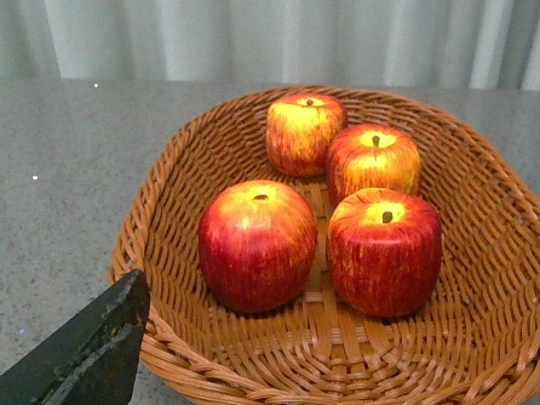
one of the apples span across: 6.2 centimetres
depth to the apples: 24.8 centimetres
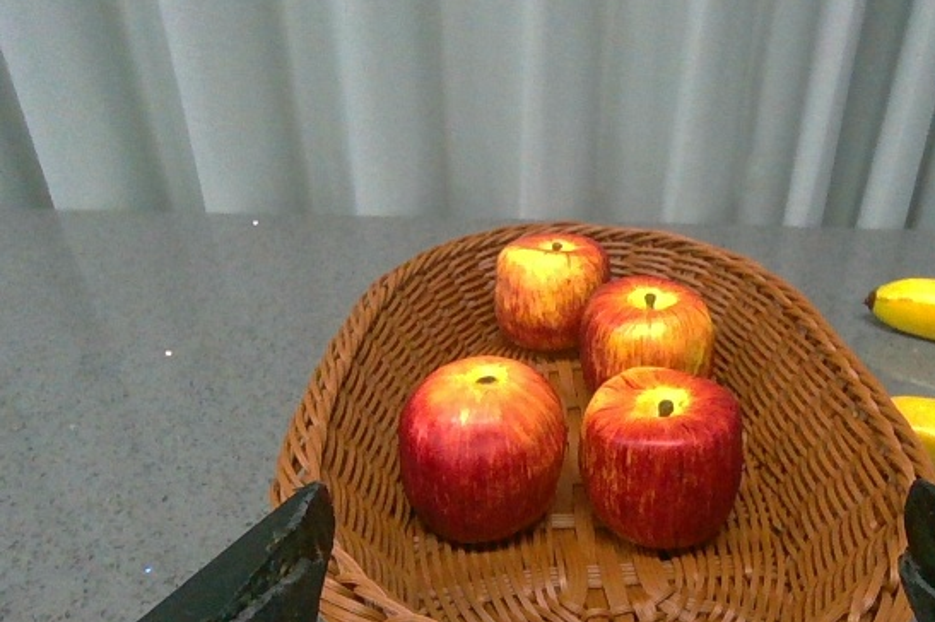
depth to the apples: 24.6 centimetres
